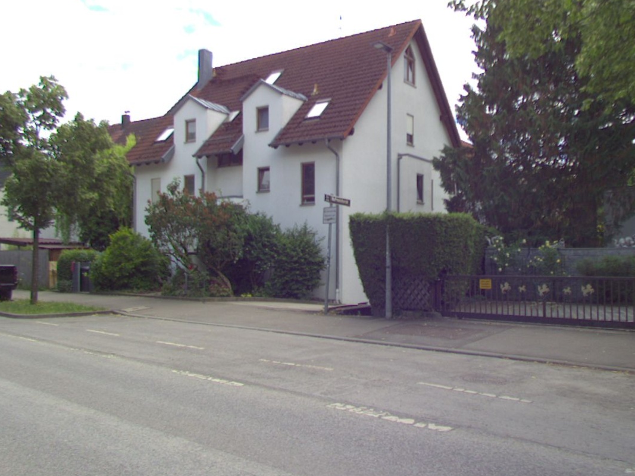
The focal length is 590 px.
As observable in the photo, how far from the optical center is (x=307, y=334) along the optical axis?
12190 mm

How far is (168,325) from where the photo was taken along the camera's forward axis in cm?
1496

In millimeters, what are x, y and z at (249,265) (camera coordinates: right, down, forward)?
(-2559, 1036, 22832)

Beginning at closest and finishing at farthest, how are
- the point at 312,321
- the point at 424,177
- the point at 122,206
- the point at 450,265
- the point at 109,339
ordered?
the point at 109,339, the point at 450,265, the point at 312,321, the point at 424,177, the point at 122,206

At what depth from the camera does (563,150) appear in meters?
17.6

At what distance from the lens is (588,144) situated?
1756 cm

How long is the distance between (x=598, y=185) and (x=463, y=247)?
706cm

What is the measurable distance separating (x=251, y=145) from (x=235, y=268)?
17.1ft

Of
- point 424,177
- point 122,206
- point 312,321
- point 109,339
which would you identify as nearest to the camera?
point 109,339

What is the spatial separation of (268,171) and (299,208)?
2.34 metres

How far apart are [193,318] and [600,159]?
1253cm

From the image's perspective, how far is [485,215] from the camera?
858 inches

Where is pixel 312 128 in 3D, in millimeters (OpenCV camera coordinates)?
(-185, -4053, 22702)

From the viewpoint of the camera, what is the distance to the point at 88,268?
26387 millimetres

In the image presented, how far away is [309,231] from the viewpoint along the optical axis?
22.7m

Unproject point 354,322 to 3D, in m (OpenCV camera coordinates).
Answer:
(0.86, 1.86, 13.35)

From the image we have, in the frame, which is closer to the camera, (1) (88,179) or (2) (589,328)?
(2) (589,328)

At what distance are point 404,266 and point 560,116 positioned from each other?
8.99 meters

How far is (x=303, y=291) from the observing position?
69.2 ft

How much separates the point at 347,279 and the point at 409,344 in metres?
11.6

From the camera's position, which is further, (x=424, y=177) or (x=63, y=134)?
(x=424, y=177)

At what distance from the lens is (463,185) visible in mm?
18814

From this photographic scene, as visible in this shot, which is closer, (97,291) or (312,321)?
(312,321)
